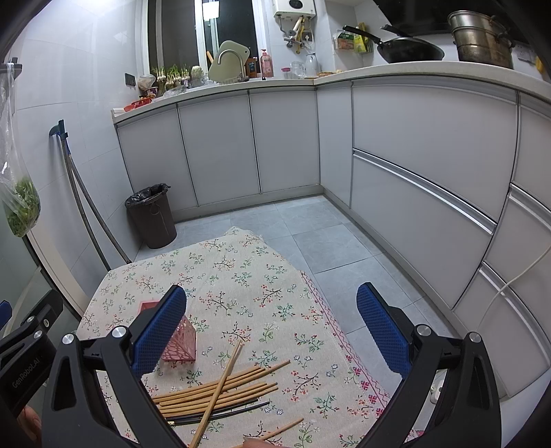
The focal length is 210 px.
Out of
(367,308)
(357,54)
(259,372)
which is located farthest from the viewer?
(357,54)

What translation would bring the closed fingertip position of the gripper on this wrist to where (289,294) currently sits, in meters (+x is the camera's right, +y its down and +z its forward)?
(0.035, 0.101, 0.294)

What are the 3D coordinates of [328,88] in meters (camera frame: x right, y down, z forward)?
(0.299, -0.733, 0.916)

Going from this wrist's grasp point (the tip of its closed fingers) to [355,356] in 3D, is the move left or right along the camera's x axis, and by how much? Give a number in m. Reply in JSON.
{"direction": "right", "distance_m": 0.141}

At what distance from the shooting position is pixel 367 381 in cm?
23.9

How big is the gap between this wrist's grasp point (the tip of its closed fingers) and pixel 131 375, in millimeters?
98

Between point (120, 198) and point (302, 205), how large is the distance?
109.8 centimetres

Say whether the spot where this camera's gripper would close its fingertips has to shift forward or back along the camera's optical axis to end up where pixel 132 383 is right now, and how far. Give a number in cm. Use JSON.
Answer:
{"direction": "back", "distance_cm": 8.9}

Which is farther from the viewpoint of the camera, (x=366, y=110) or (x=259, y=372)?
(x=366, y=110)

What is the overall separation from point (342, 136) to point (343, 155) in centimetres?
9.8

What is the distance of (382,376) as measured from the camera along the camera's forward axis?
42.5 centimetres

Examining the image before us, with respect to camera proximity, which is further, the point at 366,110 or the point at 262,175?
the point at 262,175

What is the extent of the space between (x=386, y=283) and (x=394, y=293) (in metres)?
0.060

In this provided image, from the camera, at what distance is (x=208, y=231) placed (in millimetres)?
1179

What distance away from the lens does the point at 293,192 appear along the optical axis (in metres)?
1.381

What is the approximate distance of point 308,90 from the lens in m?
1.045

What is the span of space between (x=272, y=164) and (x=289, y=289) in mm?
961

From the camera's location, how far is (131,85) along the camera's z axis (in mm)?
1011

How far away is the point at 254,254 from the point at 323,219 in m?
0.715

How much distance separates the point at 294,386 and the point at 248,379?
2.88 inches

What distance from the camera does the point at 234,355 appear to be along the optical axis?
311mm

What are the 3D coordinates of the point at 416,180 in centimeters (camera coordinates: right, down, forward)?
(47.1, -15.3, 56.6)

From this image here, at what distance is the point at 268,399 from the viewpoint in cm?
24.1

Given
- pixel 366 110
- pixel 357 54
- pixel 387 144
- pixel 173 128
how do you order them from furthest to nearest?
pixel 357 54, pixel 173 128, pixel 366 110, pixel 387 144

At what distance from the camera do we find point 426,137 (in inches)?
18.23

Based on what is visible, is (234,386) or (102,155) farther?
(102,155)

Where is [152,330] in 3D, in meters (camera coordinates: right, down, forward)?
(-0.051, 0.043, 0.071)
